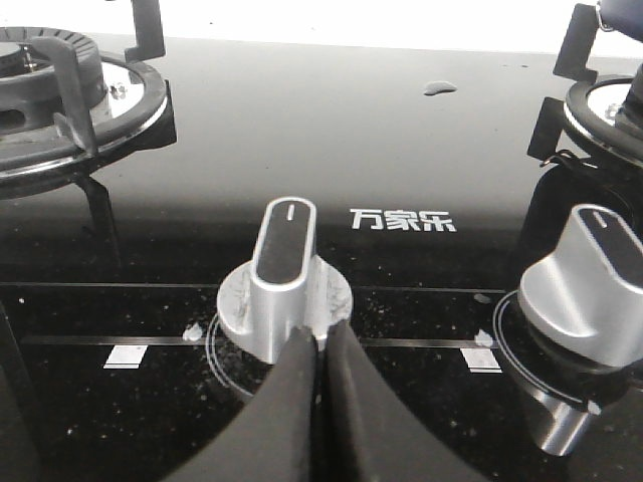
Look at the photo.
[INFO] the silver knob at column 283, row 272 fingertip range: 1 inch
